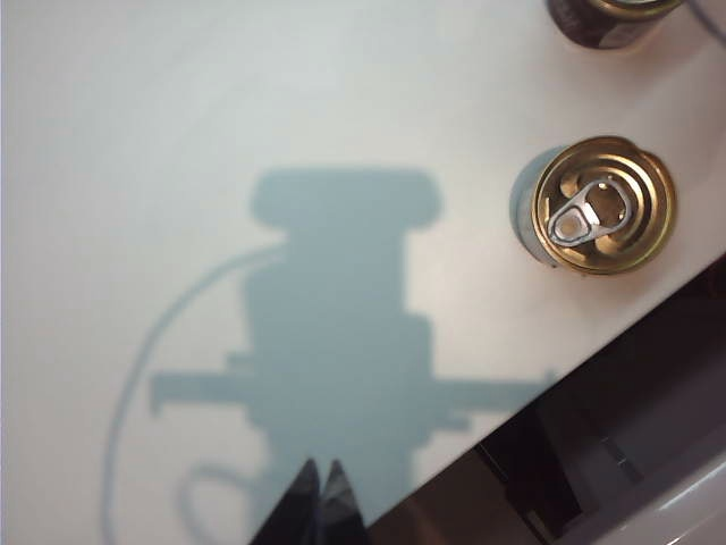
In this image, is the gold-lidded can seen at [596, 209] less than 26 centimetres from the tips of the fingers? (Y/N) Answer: Y
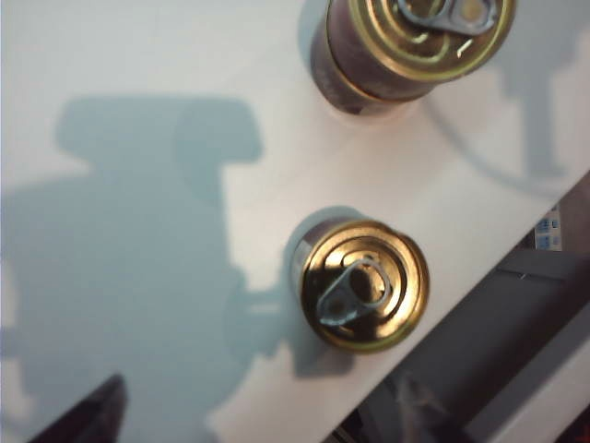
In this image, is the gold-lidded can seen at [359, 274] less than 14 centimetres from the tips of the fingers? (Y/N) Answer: Y
